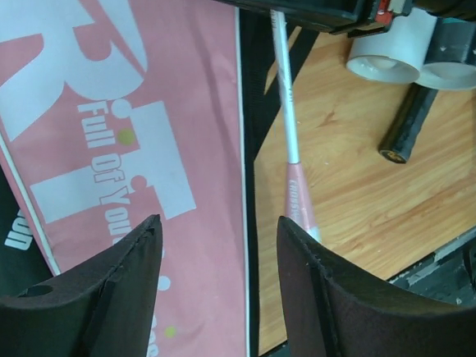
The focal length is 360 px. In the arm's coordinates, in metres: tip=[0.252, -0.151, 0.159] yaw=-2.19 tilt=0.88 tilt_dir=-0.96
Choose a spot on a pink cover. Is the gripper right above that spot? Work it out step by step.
Pink cover: pixel (97, 60)
Going straight down, the gripper lands at: (159, 192)
Gap right in the picture ≈ -0.042 m
Gap up in the picture ≈ 0.089 m
Picture right, in the arm's axes = (cos(yaw), sin(yaw)) = (cos(-2.19), sin(-2.19)) = (-0.580, -0.814)
Picture up, in the arm's axes = (-sin(yaw), cos(yaw)) = (0.814, -0.580)
Move = gap right × picture right + gap up × picture up = -0.042 × (-0.580, -0.814) + 0.089 × (0.814, -0.580) = (0.097, -0.017) m
New position = tip + move = (0.252, -0.151) + (0.097, -0.017) = (0.349, -0.168) m
Distance to move = √(0.097² + (-0.017)²) = 0.098 m
Lined up (within 0.02 m)? 0.098 ≥ 0.02, so no
